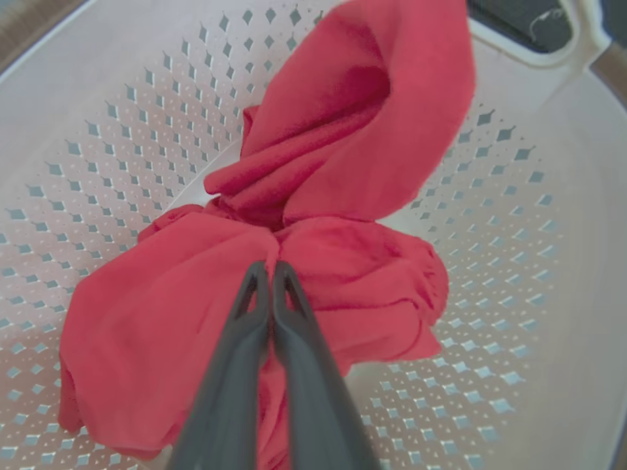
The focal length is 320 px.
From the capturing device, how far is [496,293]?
0.528 ft

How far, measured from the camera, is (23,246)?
13.6 cm

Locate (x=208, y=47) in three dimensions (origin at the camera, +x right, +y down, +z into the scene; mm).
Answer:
(-55, -99, 160)

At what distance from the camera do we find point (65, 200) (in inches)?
5.72

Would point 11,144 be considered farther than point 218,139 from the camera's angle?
No

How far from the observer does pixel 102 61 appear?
0.404 ft

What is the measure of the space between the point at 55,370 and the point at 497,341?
244 millimetres

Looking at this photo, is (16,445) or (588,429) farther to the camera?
(16,445)

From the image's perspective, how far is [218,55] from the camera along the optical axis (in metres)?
0.167

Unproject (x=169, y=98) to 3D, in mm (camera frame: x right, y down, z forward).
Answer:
(-80, -76, 167)

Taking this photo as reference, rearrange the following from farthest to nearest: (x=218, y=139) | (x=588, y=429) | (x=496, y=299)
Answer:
(x=218, y=139), (x=496, y=299), (x=588, y=429)

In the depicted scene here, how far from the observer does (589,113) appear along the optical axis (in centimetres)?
12.8

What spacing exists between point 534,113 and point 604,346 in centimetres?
9.2

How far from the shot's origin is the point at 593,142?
0.130 m

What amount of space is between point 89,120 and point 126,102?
2.1cm

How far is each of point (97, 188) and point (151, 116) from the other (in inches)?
1.94

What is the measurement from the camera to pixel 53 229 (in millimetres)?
148
